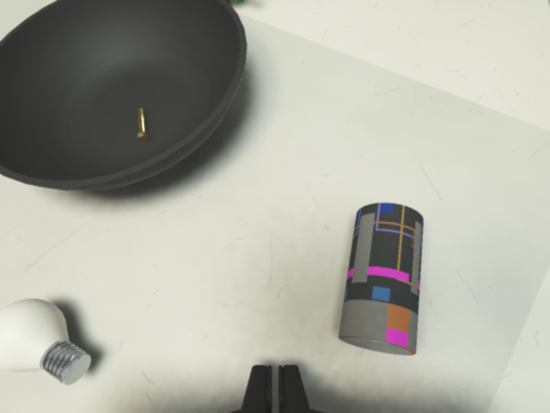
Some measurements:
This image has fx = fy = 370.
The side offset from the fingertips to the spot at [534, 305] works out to 9.9 centimetres right.
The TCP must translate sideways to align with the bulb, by 8.5 centimetres left.
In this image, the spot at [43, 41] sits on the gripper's left.
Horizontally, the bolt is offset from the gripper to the left.
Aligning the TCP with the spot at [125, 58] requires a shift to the left.
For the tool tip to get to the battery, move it 3.7 centimetres right, 3.7 centimetres up and 0.3 centimetres back.
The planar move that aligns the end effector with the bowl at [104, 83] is 10.0 centimetres left and 12.5 centimetres up.
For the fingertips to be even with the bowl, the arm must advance 9.6 centimetres.
